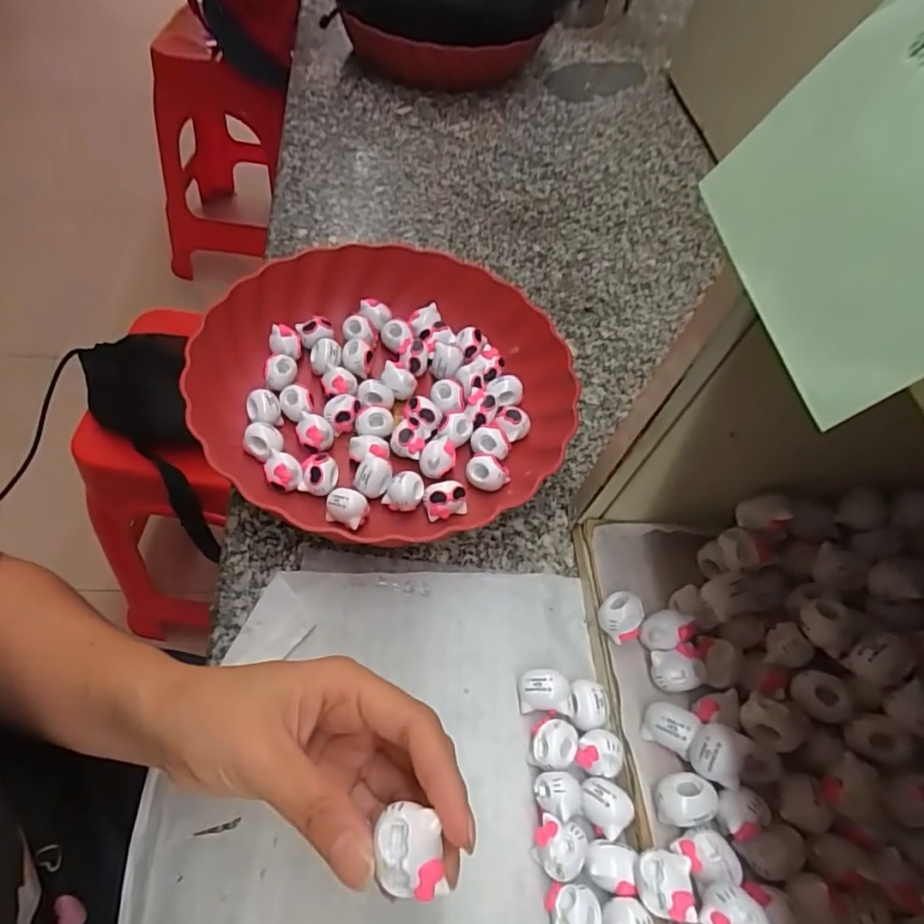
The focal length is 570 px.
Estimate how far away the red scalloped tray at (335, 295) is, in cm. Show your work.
Edges: (182, 392), (578, 392)
Actual size: about 26.8 cm
Size in pixels = 578 - 182 = 396 px
Depth = focal length * actual size / size in pixels = 570 * 26.8 / 396 = 38.6 cm
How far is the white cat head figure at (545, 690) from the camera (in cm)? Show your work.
Edges: (517, 692), (571, 692)
Actual size: about 2.8 cm
Size in pixels = 571 - 517 = 54 px
Depth = focal length * actual size / size in pixels = 570 * 2.8 / 54 = 29.6 cm
